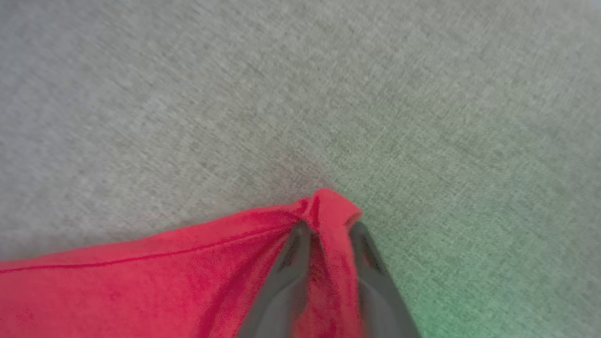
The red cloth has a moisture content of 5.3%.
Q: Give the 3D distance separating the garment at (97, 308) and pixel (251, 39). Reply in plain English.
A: Roughly 99 mm in a straight line.
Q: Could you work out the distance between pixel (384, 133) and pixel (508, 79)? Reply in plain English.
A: They're about 50 mm apart.
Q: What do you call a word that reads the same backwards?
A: A palindrome
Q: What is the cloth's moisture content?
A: 5.3%
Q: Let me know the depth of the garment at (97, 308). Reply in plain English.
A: 89 mm or so.
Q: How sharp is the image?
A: It is rather soft and blurry, especially around the gripper fingers.
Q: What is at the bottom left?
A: Red fabric
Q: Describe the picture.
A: A gripper with two grey fingers is at the raised edge of a piece of red fabric lying on a plain grey surface.
